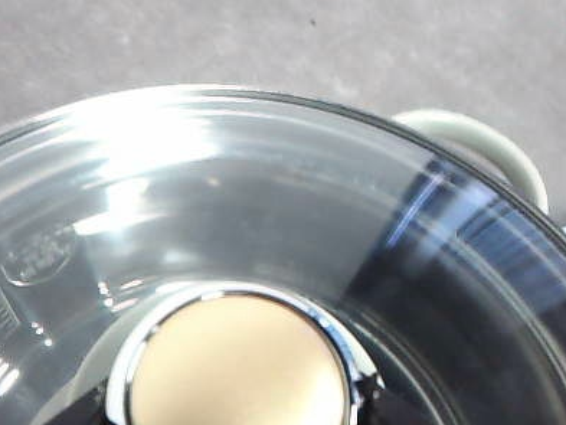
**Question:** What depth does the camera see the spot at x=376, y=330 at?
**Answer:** 7.9 inches

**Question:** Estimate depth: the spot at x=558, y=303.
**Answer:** 7.3 inches

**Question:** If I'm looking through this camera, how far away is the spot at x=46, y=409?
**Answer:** 7.2 inches

